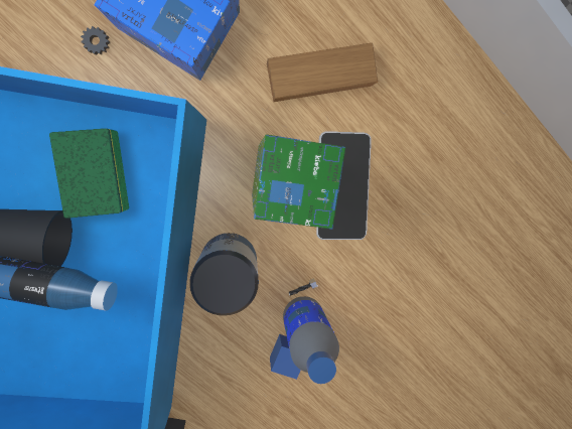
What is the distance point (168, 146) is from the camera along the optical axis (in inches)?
19.75

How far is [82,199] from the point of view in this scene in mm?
467

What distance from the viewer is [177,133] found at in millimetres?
340

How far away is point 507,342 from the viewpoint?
0.591 metres

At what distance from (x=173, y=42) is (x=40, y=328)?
1.308ft

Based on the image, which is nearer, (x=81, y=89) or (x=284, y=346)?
(x=81, y=89)

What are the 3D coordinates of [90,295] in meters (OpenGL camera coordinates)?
(-0.202, -0.084, -0.410)

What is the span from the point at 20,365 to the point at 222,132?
0.402m

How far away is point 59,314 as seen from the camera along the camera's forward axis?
51.8 cm

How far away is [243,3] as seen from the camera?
1.606ft

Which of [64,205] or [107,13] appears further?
[64,205]

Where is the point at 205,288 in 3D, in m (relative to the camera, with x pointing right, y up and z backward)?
(-0.086, -0.080, -0.422)

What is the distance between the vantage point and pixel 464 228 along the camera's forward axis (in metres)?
0.558

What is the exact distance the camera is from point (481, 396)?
1.966 feet

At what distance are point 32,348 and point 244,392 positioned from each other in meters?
0.285

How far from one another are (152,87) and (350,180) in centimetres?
28.0

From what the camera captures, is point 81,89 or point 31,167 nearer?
point 81,89
